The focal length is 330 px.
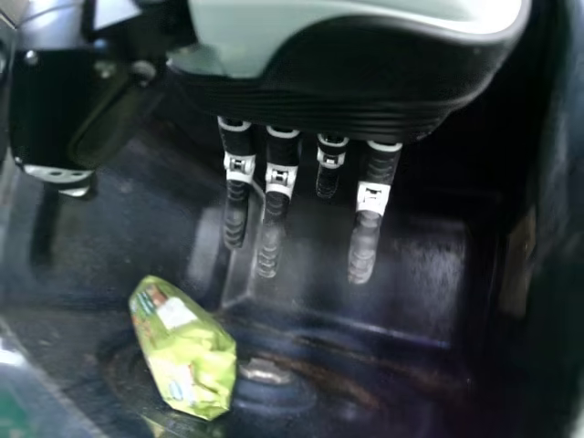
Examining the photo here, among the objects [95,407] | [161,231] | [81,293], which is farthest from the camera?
[161,231]

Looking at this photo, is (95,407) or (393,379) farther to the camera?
(393,379)

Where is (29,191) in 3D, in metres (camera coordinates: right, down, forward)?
(-0.208, -0.005, 0.197)

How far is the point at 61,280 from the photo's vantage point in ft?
0.746

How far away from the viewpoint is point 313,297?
399 mm

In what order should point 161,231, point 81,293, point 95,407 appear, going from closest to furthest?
point 95,407
point 81,293
point 161,231

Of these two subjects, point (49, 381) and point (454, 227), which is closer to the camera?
point (49, 381)

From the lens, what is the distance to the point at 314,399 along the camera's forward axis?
217 mm

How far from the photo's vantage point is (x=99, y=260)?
27.0cm

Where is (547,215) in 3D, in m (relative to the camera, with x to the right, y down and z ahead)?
(0.110, 0.008, 0.127)

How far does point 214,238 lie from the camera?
0.410 metres

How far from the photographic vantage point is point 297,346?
0.347 meters

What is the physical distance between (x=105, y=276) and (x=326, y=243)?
0.253 metres

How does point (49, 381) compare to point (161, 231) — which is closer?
point (49, 381)

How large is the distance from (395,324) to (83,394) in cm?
31.7

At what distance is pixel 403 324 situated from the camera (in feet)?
1.149

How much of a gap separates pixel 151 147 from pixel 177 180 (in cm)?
5.2

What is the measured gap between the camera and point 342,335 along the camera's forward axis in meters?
0.365

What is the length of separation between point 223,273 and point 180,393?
268 millimetres

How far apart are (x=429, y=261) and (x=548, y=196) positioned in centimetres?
24.2

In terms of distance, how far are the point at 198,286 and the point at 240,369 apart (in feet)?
0.632

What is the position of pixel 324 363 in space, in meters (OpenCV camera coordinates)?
(0.020, 0.168, 0.313)

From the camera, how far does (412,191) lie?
353 millimetres
